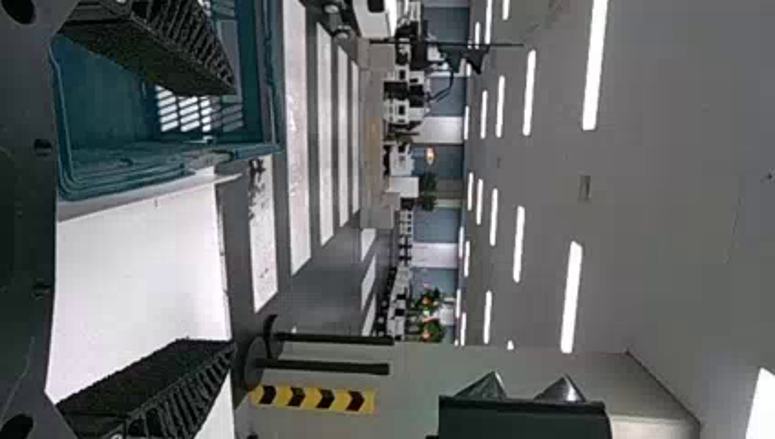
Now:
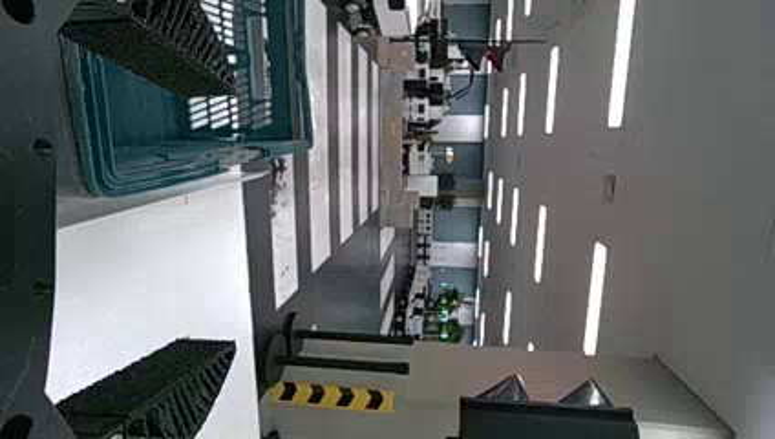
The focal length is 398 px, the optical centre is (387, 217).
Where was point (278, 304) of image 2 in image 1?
[257, 307]
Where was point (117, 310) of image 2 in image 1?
[84, 314]
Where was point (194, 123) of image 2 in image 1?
[164, 125]
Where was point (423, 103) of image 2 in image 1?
[403, 104]
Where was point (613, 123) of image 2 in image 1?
[587, 125]
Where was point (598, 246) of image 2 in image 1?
[574, 245]
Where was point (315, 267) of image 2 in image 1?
[295, 269]
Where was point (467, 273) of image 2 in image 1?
[448, 273]
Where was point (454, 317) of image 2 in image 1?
[435, 317]
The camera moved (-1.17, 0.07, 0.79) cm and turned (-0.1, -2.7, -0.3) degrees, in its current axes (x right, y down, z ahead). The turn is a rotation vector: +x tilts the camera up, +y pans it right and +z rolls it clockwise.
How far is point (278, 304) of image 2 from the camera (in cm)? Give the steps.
Match in image 1: (257, 307)
Lens distortion: small
With the camera's turn undone = (257, 307) rotated by (0.1, 2.7, 0.3) degrees = (277, 304)
Parallax in x = 277 - 278 = -1 px, too small to triangulate
Estimated depth ≈ 264.0 cm
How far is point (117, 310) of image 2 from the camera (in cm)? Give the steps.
Match in image 1: (84, 314)
Lens distortion: small
With the camera's turn undone = (84, 314) rotated by (0.1, 2.7, 0.3) degrees = (112, 309)
Parallax in x = 112 - 117 = -5 px, too small to triangulate
Estimated depth ≈ 39.0 cm
